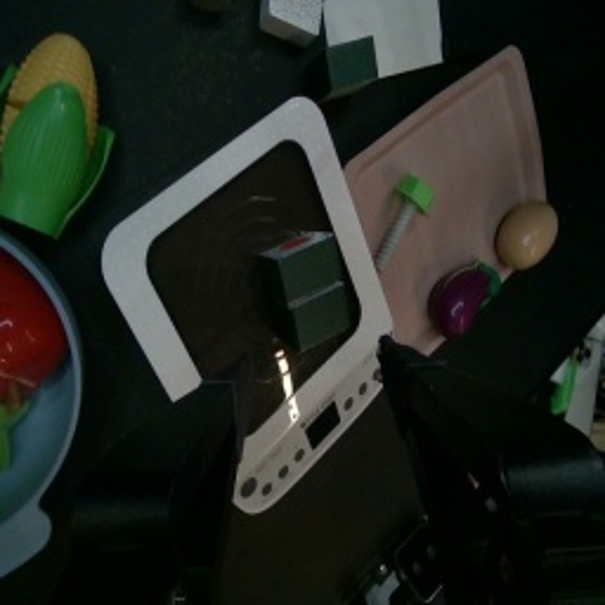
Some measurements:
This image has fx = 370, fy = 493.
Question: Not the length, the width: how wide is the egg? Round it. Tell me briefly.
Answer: About 0.05 m.

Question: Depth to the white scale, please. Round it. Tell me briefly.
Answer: The white scale sits about 0.23 m away.

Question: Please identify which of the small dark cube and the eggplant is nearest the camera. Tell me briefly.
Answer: Pretty sure it's the small dark cube.

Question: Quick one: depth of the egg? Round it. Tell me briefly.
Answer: Roughly 0.33 m.

